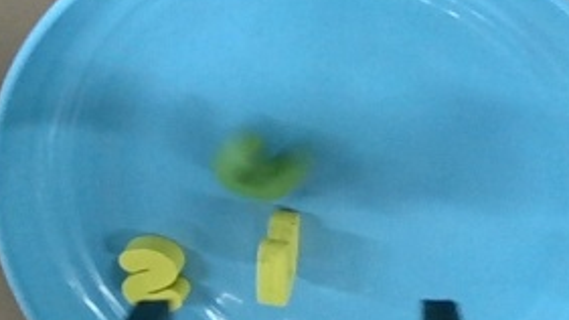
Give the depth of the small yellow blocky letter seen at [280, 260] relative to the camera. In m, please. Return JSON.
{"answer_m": 0.228}
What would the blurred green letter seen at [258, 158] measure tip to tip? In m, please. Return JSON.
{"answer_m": 0.027}
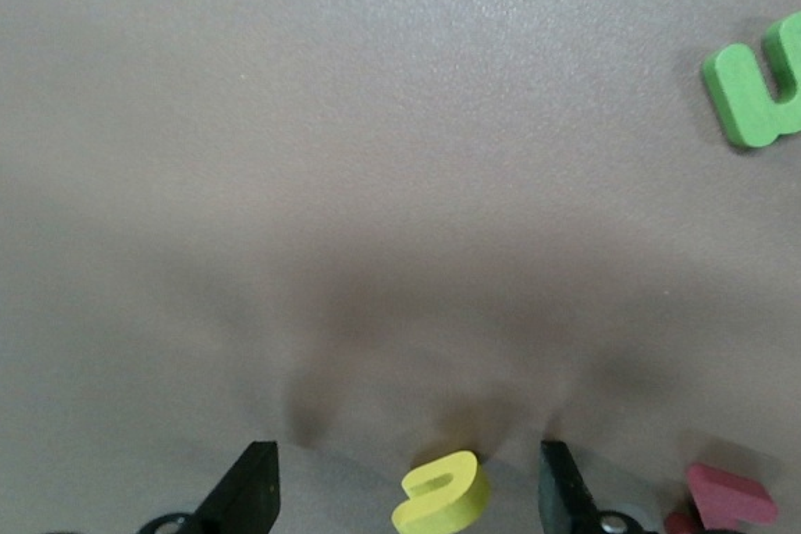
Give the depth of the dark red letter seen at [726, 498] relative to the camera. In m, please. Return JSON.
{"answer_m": 0.137}
